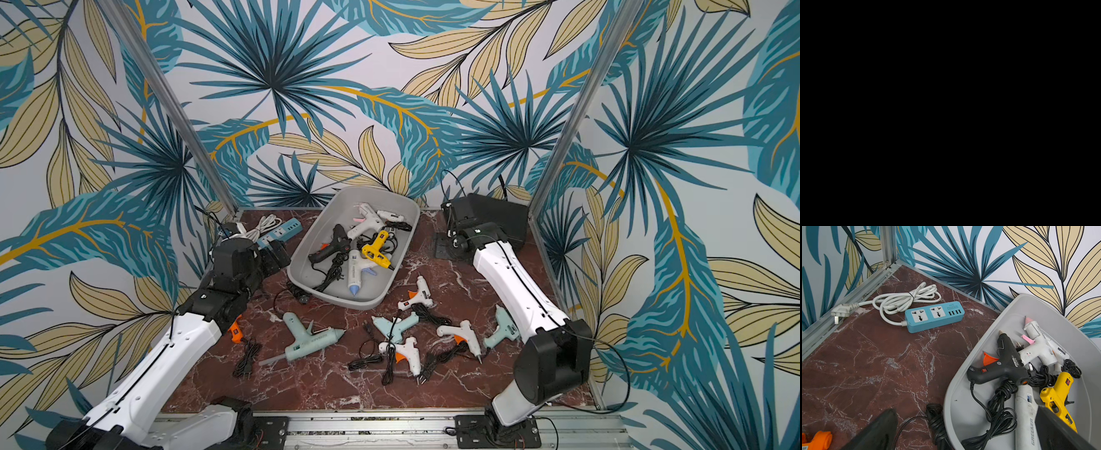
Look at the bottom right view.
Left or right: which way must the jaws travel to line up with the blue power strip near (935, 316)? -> left
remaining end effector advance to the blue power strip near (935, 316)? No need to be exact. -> approximately 12 inches
